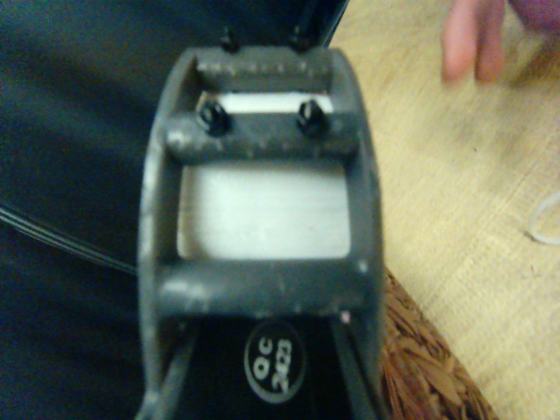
The point at column 418, row 203 sits 7.6 in from the camera.
Straight-line distance, the point at column 418, row 203 to the point at column 472, row 141: 2.3 in.
Looking at the point at column 472, row 141 and the point at column 94, row 21, what sits nearer the lens is the point at column 472, row 141.
Measured in 3D, the distance from the point at column 417, row 48 to the point at column 57, row 216 is 29.1 in.
The depth at the point at column 57, row 216 is 22.9 in.
The Euclidean distance from the point at column 503, row 136 to the point at column 94, row 21 measures 25.9 in.
The depth at the point at column 417, row 48 is 10.7 in.
